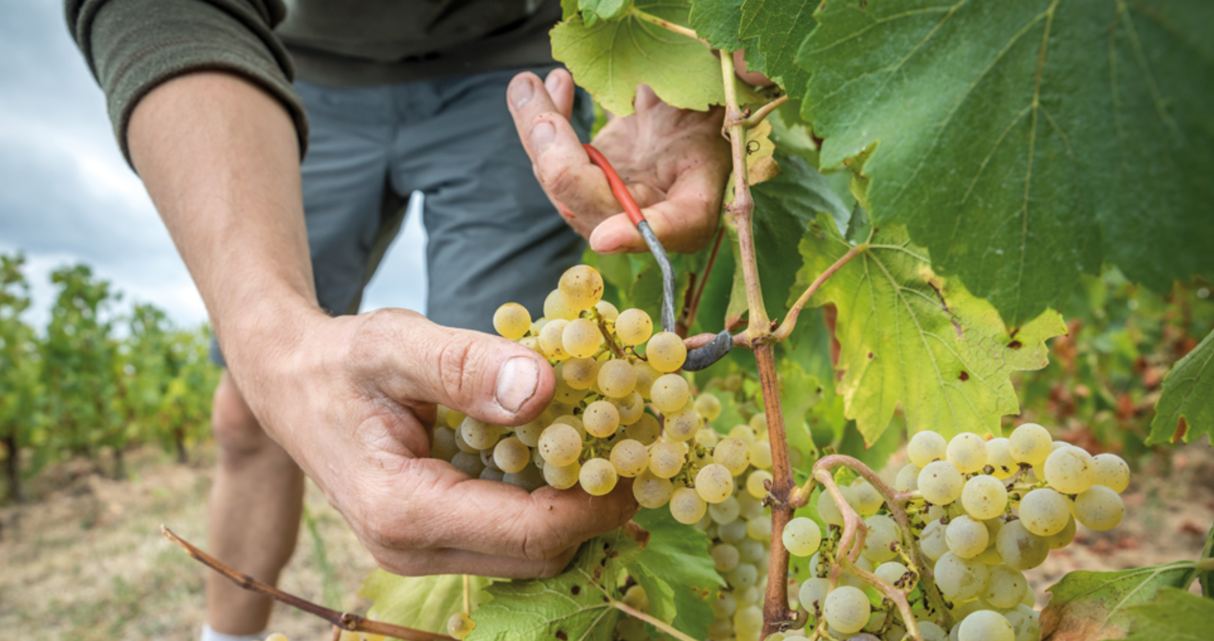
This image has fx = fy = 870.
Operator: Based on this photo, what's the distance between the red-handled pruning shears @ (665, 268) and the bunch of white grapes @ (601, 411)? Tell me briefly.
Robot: About 3 in apart.
